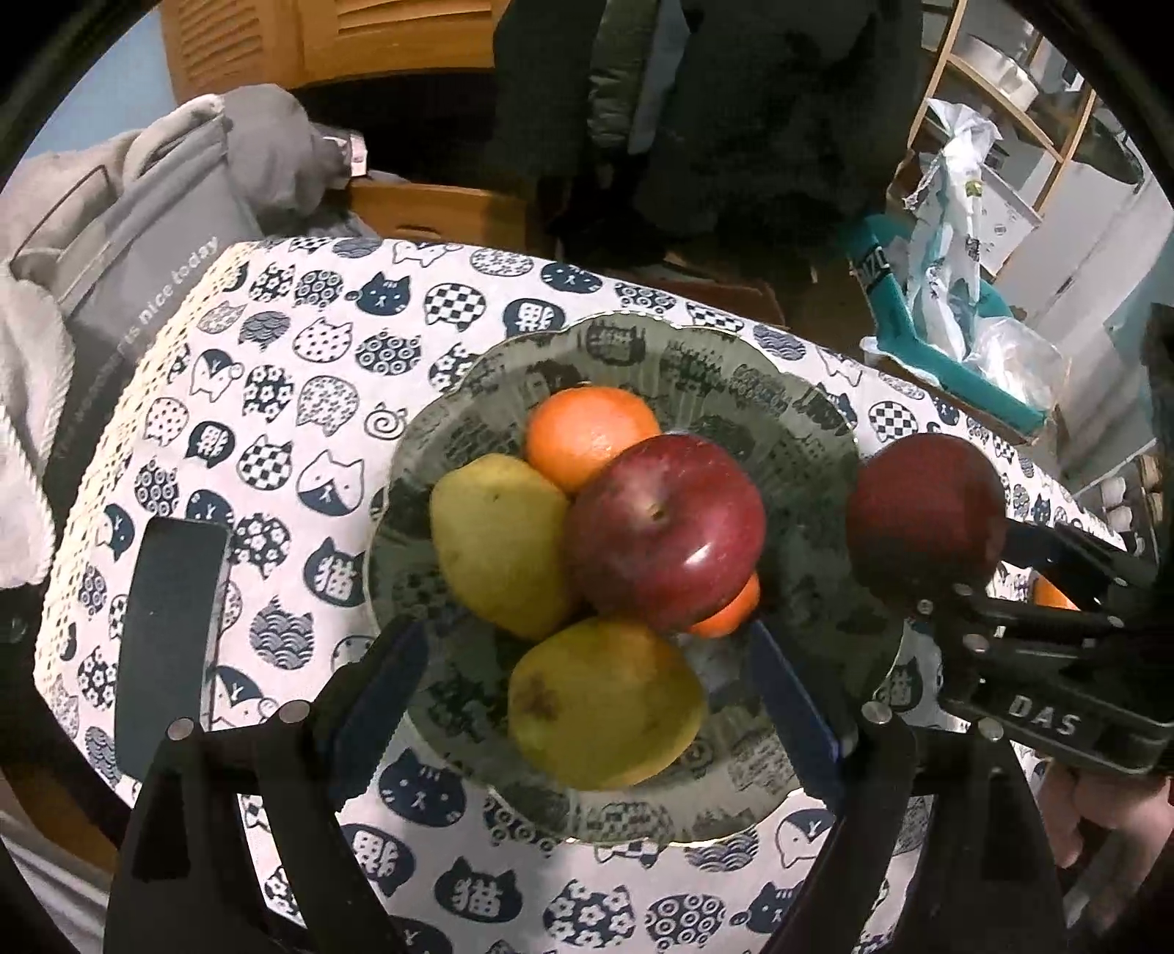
- direct distance the red apple at column 662, row 541–the grey patterned plate at column 706, row 382: 0.154 m
- farther one between the grey patterned plate and the red apple at column 662, row 541: the grey patterned plate
- the red apple at column 662, row 541 aperture needed: 0.069 m
